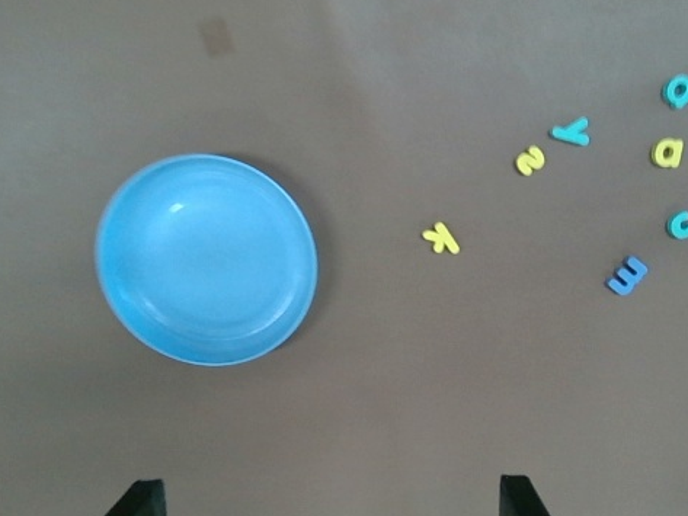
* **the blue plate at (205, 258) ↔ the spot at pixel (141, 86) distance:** 16.1 centimetres.
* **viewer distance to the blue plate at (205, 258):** 53.7 centimetres.
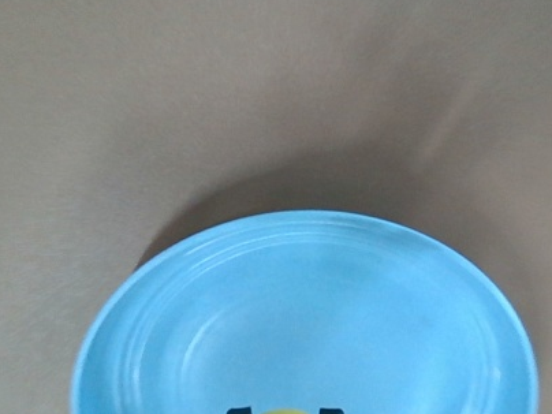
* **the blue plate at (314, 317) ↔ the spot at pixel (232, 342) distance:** 3.7 centimetres.
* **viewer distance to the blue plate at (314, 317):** 22.4 centimetres.
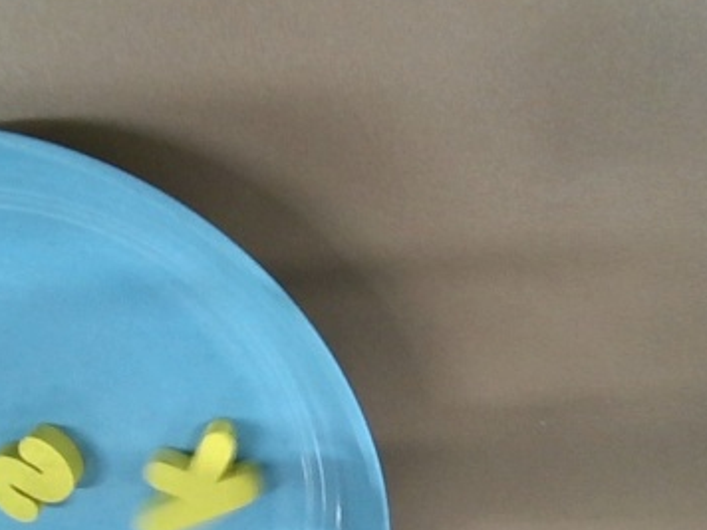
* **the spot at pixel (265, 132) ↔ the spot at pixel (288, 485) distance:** 8.8 centimetres.
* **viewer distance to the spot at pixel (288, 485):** 19.2 centimetres.
